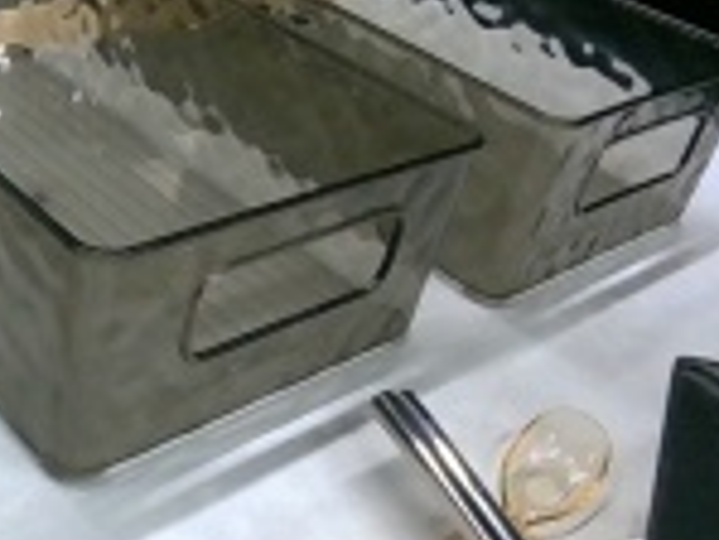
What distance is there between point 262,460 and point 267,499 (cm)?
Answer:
1.6 cm
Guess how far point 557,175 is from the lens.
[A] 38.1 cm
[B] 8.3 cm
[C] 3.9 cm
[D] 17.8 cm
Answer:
[A] 38.1 cm
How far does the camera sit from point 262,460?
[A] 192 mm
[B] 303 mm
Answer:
[B] 303 mm
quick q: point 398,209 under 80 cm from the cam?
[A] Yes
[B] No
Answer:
[A] Yes
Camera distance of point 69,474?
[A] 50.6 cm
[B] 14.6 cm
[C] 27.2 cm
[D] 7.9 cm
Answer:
[C] 27.2 cm
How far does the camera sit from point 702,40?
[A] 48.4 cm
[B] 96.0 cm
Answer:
[A] 48.4 cm
